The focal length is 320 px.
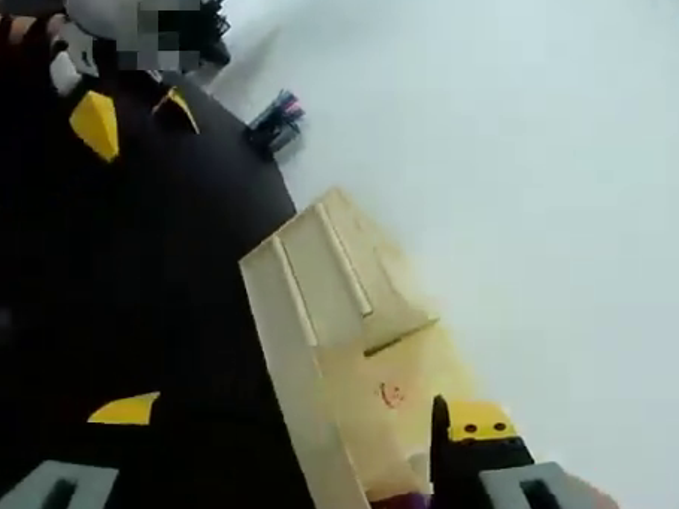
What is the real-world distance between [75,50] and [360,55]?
2.299 ft

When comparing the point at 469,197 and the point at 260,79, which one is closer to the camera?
the point at 469,197

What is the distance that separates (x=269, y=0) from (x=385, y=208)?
1.40 m

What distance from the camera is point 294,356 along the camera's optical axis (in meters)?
0.28

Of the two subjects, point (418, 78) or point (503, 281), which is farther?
point (418, 78)

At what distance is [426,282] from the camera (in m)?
0.45

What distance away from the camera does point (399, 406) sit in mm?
307

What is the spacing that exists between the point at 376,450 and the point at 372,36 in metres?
0.87

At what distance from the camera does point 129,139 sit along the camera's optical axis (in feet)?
0.95

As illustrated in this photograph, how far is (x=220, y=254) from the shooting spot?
33.3cm

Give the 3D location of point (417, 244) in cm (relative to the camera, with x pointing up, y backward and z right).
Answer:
(1.6, -47.9, 12.0)

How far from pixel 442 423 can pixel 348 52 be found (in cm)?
85.4

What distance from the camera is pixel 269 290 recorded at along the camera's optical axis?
318 millimetres

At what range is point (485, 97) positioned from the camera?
0.48 metres

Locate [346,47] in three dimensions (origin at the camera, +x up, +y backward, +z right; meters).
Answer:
(0.560, -0.725, 0.035)

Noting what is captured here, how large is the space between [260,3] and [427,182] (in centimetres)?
145.7

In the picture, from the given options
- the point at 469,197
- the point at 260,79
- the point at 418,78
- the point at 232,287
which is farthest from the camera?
the point at 260,79

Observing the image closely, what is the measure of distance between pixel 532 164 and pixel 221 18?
1307 mm

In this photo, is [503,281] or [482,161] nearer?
[503,281]

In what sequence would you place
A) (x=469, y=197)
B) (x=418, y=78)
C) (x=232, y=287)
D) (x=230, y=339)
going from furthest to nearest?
1. (x=418, y=78)
2. (x=469, y=197)
3. (x=232, y=287)
4. (x=230, y=339)

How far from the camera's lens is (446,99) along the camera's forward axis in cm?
52.4

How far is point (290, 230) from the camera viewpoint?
32.7 centimetres

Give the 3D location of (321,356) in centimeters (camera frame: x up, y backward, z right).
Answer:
(-9.7, -29.2, -1.6)
